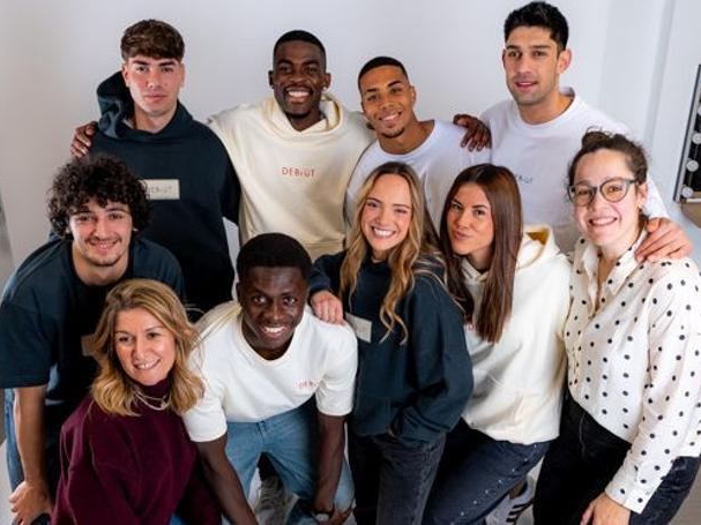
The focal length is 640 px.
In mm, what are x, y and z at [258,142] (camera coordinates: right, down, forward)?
(-346, -450, 2417)

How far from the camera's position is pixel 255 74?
2986 millimetres

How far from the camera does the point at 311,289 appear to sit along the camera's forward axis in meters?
1.91

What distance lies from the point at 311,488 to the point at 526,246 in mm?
1088

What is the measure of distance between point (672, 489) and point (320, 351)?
3.36 ft

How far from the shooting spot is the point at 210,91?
301 centimetres

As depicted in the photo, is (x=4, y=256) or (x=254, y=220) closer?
(x=254, y=220)

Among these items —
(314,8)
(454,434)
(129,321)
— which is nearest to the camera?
(129,321)

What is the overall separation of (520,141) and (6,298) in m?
1.74

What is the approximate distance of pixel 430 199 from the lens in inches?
92.0

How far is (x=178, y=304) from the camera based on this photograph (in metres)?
1.76

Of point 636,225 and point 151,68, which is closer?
point 636,225

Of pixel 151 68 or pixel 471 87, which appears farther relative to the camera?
pixel 471 87

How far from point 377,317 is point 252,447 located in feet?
2.07

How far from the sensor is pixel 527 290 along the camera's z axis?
187cm

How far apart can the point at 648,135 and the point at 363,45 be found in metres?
1.47

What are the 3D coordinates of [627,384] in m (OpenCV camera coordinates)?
(0.72, 0.32, 1.68)

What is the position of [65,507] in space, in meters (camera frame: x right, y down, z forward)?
(-0.74, 0.64, 1.68)

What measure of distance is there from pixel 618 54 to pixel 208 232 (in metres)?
2.12

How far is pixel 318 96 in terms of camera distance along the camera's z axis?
2364 millimetres

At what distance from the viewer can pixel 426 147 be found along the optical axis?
233 centimetres

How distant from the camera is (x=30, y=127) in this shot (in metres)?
3.00

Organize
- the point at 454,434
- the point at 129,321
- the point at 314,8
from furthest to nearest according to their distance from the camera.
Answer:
the point at 314,8 > the point at 454,434 > the point at 129,321
